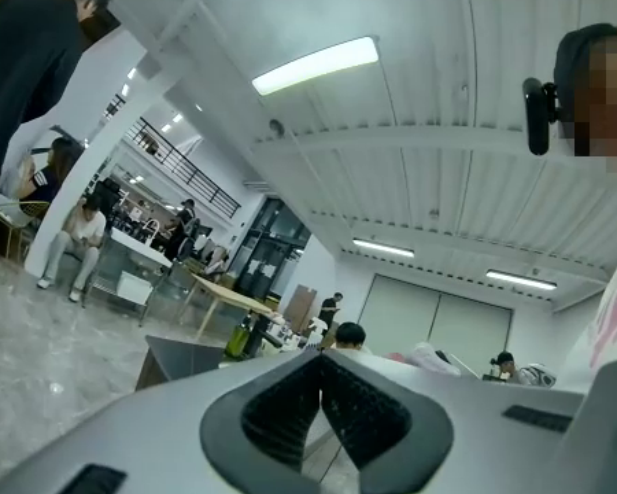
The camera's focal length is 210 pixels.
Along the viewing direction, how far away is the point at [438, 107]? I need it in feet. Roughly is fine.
4 ft

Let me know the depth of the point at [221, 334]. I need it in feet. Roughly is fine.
9 ft

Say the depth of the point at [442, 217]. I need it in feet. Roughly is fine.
8 ft

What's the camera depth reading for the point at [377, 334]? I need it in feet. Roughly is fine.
14 ft

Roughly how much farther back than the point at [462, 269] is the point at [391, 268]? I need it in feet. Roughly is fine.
4 ft

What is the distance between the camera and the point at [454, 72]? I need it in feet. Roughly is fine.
3 ft

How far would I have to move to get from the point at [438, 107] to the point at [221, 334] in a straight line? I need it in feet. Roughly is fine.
12 ft

